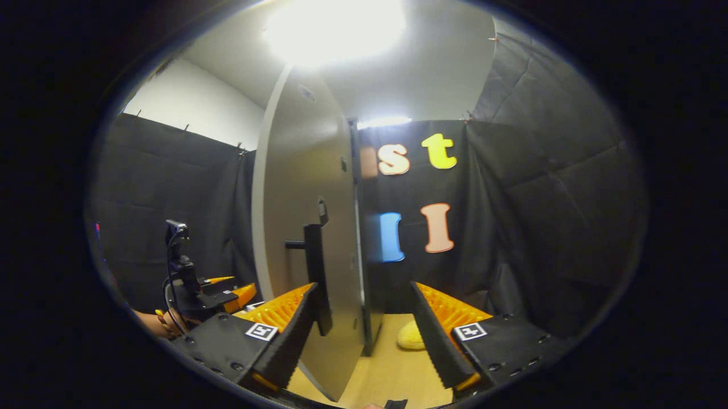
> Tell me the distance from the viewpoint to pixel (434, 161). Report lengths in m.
0.935
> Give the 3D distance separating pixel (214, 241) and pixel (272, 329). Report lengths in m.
1.404
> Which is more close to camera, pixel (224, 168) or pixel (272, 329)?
pixel (272, 329)
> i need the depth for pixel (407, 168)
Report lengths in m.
0.962
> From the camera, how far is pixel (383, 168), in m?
0.987
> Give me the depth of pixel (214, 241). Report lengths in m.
0.967
